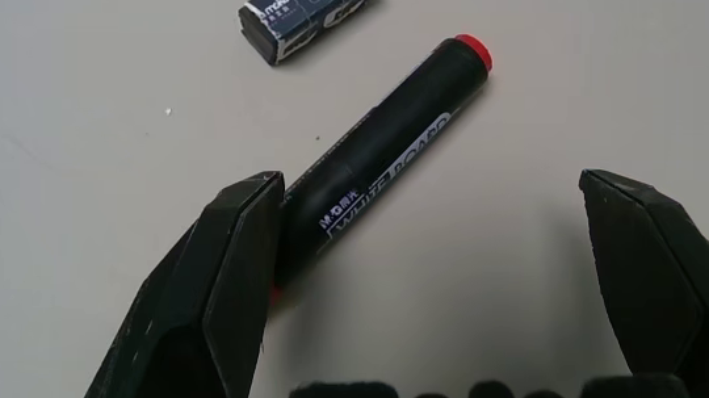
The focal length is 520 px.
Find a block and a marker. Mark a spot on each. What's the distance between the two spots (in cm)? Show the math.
Block: pixel (307, 5), depth: about 15.4 cm
Marker: pixel (374, 153), depth: about 14.3 cm
Offset in the image plane: about 4.8 cm
Depth offset = 15.4 - 14.3 = 1.1 cm
Straight-line distance = sqrt(offset in the image plane^2 + depth offset^2) = sqrt(4.8^2 + 1.1^2) = 4.9 cm
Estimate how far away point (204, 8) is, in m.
0.157
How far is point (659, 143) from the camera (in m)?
0.170
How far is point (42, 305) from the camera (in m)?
0.124
